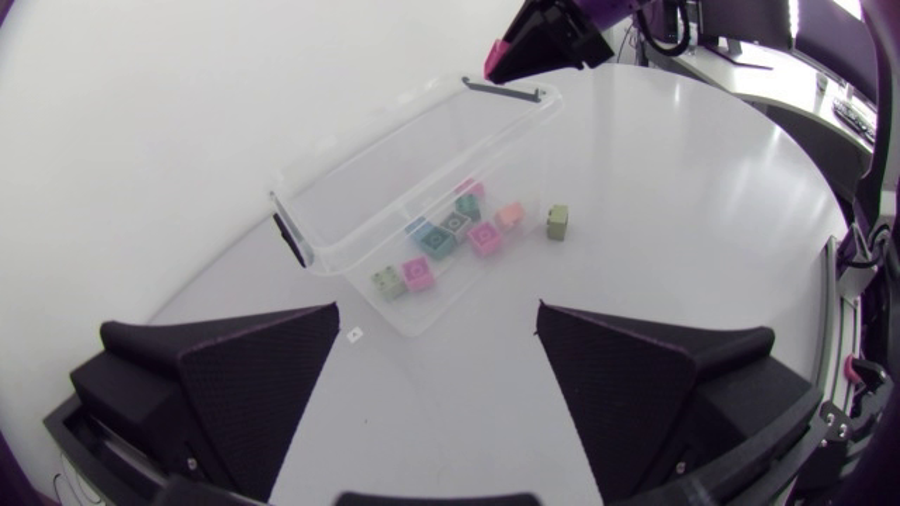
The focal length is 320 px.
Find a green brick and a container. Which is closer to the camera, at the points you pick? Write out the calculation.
Green brick: pixel (388, 281), depth ≈ 26.2 cm
Container: pixel (467, 128), depth ≈ 42.3 cm
Compare the depths: 26.2 < 42.3
Answer: green brick
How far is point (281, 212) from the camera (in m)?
0.265
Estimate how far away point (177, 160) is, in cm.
42.4
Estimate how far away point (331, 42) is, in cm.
52.8
